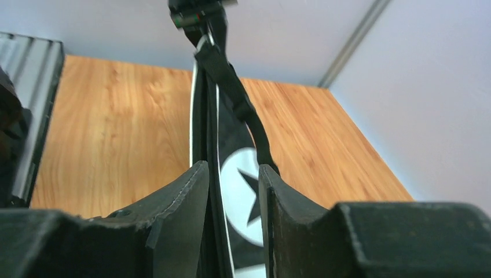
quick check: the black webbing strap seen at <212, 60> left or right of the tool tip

To grasp the black webbing strap seen at <212, 60>, the jaws have to slide left.

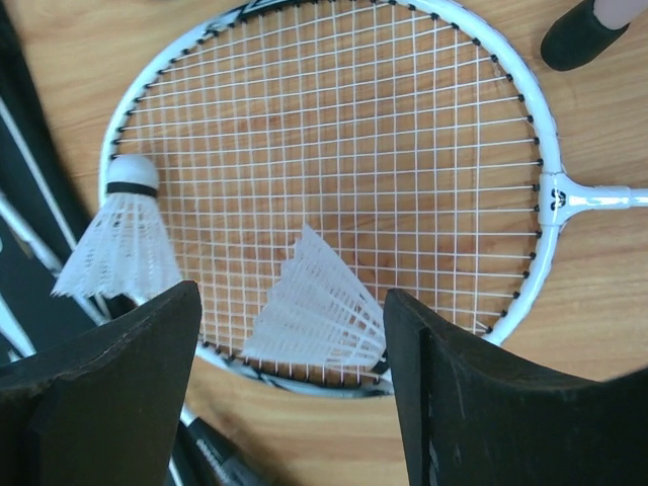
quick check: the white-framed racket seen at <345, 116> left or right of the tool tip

To grasp the white-framed racket seen at <345, 116>, the jaws have to slide right.

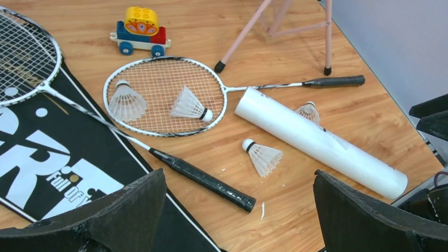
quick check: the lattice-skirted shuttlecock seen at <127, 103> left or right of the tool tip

To grasp the lattice-skirted shuttlecock seen at <127, 103>, the jaws have to slide left.

